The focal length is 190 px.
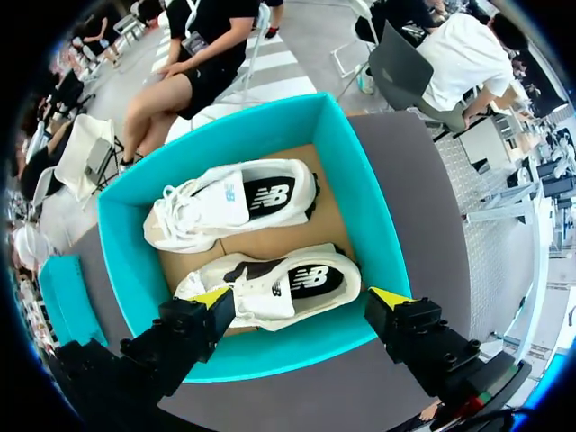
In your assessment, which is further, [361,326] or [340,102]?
[340,102]

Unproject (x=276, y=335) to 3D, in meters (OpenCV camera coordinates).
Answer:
(-0.038, 0.178, 0.256)

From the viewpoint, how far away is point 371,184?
19.1cm

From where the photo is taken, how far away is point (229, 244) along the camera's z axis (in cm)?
30.2

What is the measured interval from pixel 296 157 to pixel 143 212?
0.315 m

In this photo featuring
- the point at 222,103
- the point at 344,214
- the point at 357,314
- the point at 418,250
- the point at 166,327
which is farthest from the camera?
the point at 222,103

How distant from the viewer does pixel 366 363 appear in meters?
0.308

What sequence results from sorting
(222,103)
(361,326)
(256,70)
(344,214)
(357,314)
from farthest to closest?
1. (256,70)
2. (222,103)
3. (344,214)
4. (357,314)
5. (361,326)

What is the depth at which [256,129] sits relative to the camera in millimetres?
222

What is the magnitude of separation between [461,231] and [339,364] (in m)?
0.427

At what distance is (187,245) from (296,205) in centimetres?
16.1

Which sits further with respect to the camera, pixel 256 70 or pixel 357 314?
pixel 256 70

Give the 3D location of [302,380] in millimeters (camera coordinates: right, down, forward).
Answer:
(4, 334, 295)

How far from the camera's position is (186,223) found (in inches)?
8.16

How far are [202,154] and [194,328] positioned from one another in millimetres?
233

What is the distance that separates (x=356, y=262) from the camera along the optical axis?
317 mm

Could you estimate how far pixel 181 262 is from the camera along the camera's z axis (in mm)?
291

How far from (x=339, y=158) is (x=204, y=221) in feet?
0.628

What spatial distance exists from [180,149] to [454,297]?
62.6 centimetres

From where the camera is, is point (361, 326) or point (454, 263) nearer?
point (361, 326)

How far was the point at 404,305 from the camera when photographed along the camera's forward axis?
0.075 metres

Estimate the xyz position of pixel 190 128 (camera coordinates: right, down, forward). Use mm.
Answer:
(-802, -675, 1083)

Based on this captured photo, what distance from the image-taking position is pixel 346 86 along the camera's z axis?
1.235 meters
